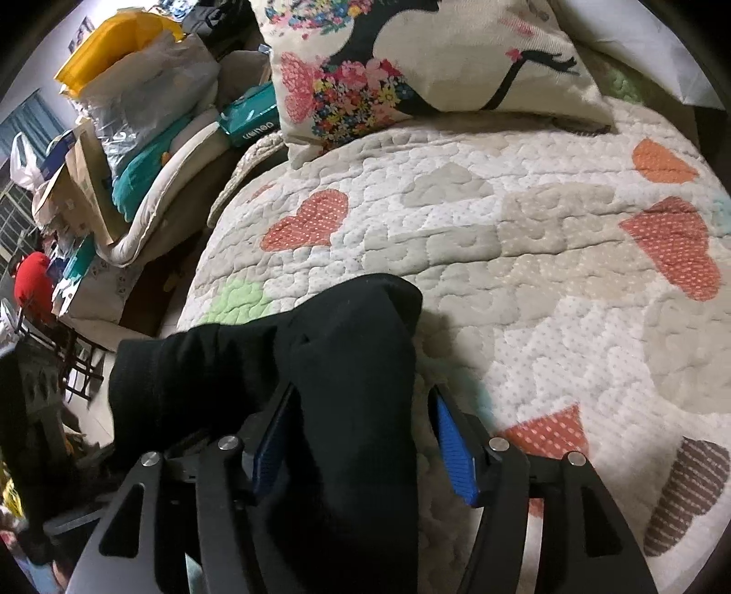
how far away is the surface at (187, 160) from the camera in this shot
I need it in m. A rough figure will do.
Answer:
0.35
What is the distance between the camera and the surface at (273, 151)? I need it in m. A rough figure will do.
Answer:
0.35
Could you estimate how far the surface at (461, 184) is from the camera? I need it in m. A rough figure will do.
Answer:
0.19
Tell me the distance between the surface at (273, 151) and the surface at (210, 157). I need it in m. A rough figure will do.
Answer:
0.13
Tell me which of the surface at (454, 253) and the surface at (210, 157) sits nearer to the lens.
Answer:
surface at (454, 253)
Next: the surface at (571, 473) or the surface at (491, 229), which is closer to the camera?
Answer:
surface at (571, 473)
